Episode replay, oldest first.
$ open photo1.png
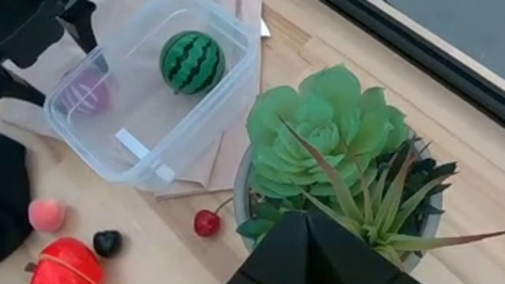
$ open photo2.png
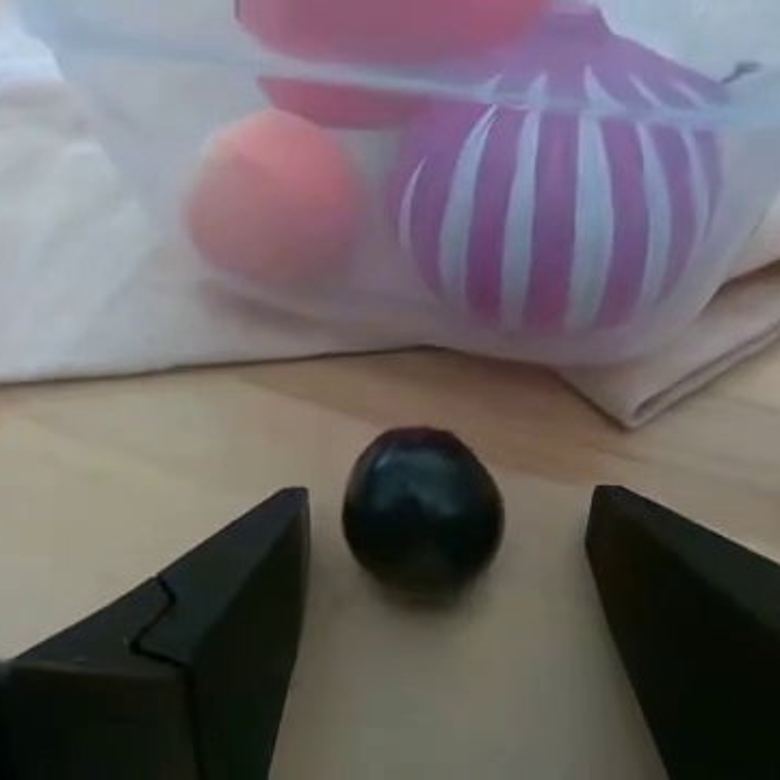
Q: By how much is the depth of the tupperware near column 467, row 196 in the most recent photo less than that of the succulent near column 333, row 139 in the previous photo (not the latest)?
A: 178 mm
